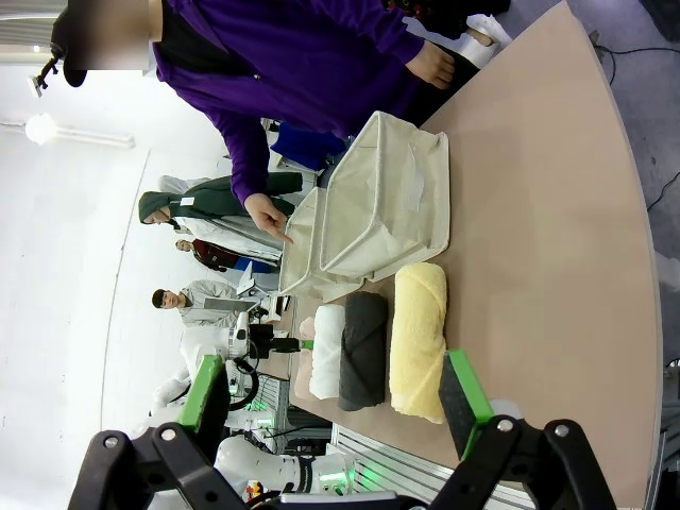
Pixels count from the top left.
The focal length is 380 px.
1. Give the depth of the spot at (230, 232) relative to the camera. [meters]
about 2.235 m
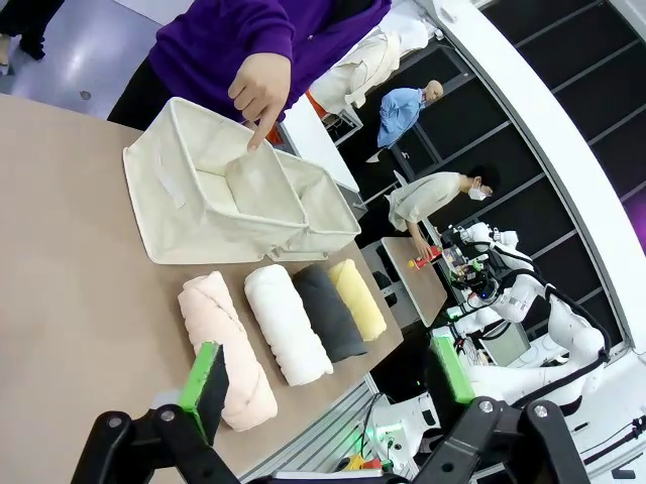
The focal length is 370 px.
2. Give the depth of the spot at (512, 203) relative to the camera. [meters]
about 4.224 m
